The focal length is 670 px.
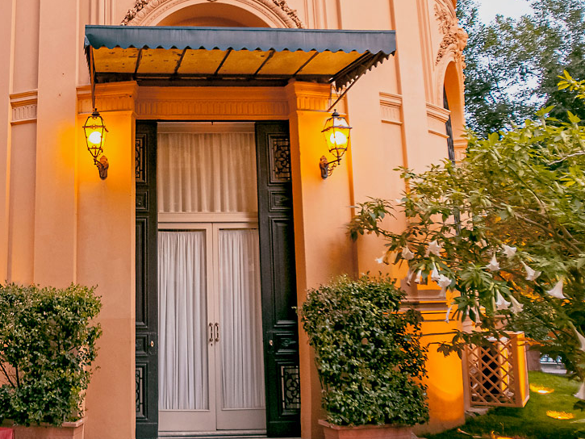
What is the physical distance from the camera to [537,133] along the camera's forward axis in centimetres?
827

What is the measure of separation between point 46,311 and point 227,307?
8.63 feet

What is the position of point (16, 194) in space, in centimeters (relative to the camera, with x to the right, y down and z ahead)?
(-362, -30, 829)

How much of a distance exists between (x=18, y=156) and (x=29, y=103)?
727 millimetres

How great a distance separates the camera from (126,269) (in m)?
8.24

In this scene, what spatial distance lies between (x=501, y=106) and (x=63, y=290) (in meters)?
16.8

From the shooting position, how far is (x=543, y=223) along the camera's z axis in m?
8.36

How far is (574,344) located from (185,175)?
4.68 metres

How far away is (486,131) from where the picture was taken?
71.9 feet

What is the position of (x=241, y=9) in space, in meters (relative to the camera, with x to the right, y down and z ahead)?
(-0.70, -2.83, 8.94)

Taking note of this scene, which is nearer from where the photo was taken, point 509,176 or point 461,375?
point 509,176

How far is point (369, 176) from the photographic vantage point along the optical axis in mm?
9371

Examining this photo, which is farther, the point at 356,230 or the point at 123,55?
the point at 356,230

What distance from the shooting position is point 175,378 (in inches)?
345

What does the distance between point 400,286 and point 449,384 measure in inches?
63.1

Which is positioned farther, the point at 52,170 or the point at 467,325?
the point at 467,325

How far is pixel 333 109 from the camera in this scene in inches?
359

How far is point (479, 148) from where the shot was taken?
8318 millimetres

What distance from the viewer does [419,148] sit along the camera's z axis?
999 cm

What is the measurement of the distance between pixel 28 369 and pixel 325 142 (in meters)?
4.66

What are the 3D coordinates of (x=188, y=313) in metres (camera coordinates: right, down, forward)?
(-1.40, 1.21, 8.88)
